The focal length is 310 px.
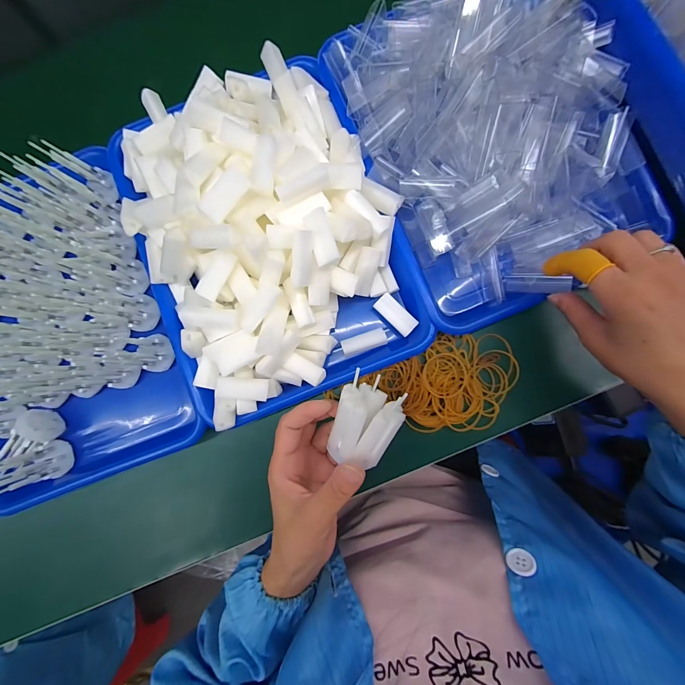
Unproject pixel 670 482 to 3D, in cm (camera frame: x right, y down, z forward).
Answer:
(26.9, 11.5, 25.9)

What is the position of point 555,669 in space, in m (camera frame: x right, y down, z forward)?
(0.121, 0.185, 0.178)

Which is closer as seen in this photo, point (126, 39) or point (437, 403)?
point (437, 403)

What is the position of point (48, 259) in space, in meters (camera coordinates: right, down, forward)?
(-0.317, -0.090, 0.333)

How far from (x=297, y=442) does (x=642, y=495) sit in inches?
13.84

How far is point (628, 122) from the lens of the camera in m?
0.287

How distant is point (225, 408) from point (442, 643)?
24.1 centimetres

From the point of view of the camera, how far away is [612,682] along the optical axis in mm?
172

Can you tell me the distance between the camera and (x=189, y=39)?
4.377 ft

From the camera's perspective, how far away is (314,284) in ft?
0.897

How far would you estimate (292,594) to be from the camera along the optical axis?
258mm

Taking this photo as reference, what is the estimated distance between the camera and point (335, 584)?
0.860 ft

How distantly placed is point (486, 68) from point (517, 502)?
42.1cm

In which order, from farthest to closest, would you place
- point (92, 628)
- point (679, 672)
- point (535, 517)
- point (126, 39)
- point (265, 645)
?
1. point (126, 39)
2. point (92, 628)
3. point (535, 517)
4. point (265, 645)
5. point (679, 672)

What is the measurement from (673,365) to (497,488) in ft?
0.663

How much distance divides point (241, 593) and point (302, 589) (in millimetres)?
53

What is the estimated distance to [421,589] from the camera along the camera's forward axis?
24.1 centimetres

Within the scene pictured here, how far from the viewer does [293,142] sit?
0.282m

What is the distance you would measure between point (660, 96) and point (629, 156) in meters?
0.055

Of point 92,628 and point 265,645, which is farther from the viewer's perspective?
point 92,628

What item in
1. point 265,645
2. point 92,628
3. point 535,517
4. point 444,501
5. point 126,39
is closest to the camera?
point 265,645

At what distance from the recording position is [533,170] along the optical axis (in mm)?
288

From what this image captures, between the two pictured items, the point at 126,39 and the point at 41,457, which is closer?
the point at 41,457
